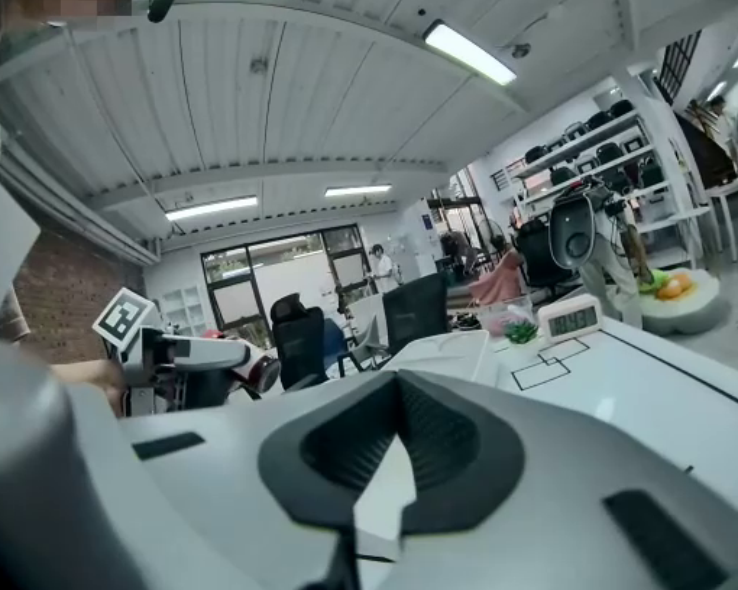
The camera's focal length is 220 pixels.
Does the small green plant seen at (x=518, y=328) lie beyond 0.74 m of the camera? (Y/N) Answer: N.
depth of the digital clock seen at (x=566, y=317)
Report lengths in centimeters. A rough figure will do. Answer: 35 cm.
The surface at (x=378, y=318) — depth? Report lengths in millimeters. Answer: 1819 mm.
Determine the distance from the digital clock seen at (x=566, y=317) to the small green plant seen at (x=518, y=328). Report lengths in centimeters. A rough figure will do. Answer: 11 cm.
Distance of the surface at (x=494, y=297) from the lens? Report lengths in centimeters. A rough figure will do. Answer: 243 cm.
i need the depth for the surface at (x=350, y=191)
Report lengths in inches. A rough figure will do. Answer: 121 in.
